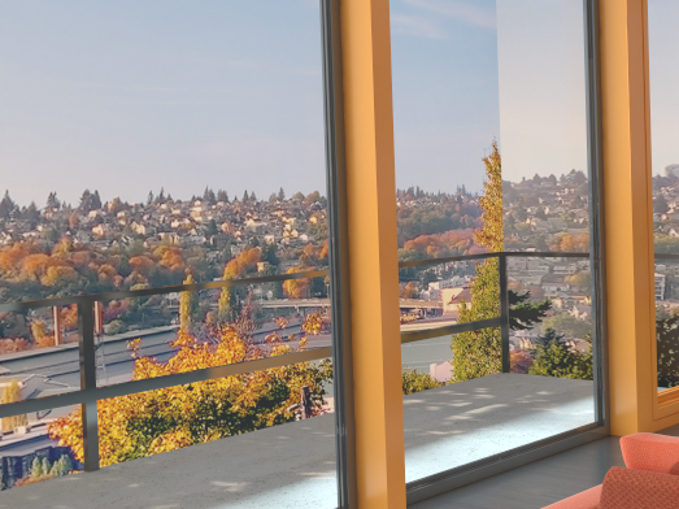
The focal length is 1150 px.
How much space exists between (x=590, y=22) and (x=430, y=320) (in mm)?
1970

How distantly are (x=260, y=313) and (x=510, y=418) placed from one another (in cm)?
170

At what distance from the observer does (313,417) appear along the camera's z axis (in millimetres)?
4559

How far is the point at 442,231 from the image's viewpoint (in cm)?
512

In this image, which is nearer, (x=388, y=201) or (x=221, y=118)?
(x=221, y=118)

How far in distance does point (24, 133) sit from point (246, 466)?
1.49m

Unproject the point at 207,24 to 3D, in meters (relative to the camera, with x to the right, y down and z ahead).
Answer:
(-0.47, -0.83, 4.15)

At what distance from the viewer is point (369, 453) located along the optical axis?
4.64m

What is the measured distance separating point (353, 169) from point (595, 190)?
1.90 m

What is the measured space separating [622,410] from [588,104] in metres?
1.63

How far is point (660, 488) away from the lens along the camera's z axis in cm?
209

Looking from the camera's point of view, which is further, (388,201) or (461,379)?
(461,379)

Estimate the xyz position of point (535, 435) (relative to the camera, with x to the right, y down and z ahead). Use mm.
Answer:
(967, 893, 5650)

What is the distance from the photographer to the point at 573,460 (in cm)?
557

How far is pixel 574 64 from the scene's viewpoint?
5.87 m

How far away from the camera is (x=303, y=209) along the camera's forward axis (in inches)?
177

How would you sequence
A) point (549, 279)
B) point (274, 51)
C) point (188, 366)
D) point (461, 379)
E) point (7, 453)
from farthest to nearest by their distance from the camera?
point (549, 279) > point (461, 379) > point (274, 51) > point (188, 366) > point (7, 453)

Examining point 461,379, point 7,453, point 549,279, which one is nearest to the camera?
point 7,453

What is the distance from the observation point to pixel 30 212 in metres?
3.67

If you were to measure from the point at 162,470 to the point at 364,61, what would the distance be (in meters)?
1.73

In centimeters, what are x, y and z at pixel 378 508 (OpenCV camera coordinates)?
(16, 101, 463)

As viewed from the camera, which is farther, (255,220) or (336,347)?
(336,347)

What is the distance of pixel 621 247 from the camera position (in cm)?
598
